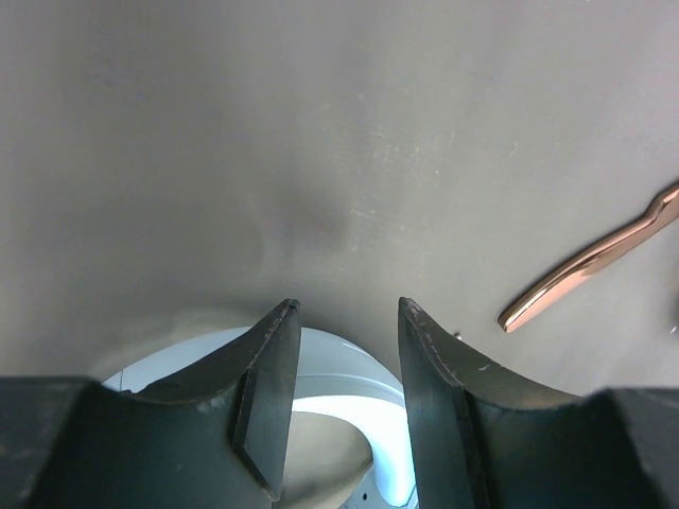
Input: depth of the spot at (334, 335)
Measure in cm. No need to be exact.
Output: 18 cm.
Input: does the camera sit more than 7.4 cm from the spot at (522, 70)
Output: Yep.
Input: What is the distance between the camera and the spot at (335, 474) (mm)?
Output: 250 mm.
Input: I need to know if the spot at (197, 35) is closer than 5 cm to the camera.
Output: Nope.
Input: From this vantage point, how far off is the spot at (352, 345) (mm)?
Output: 182 mm.
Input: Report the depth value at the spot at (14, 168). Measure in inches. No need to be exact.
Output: 5 in.
